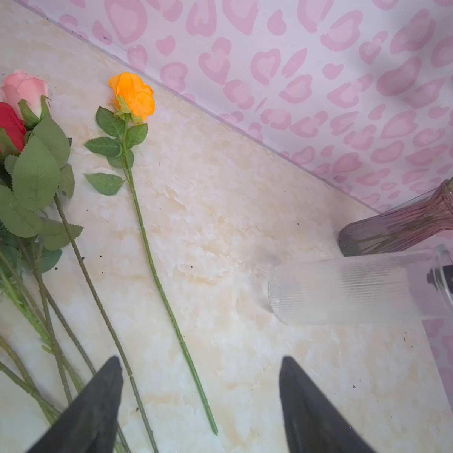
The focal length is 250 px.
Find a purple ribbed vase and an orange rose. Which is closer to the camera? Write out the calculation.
Purple ribbed vase: pixel (410, 224), depth ≈ 49.5 cm
Orange rose: pixel (132, 96), depth ≈ 39.5 cm
Comparison: 39.5 < 49.5
Closer: orange rose
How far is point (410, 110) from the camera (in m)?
0.552
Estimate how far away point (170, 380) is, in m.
0.300
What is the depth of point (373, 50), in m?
0.465
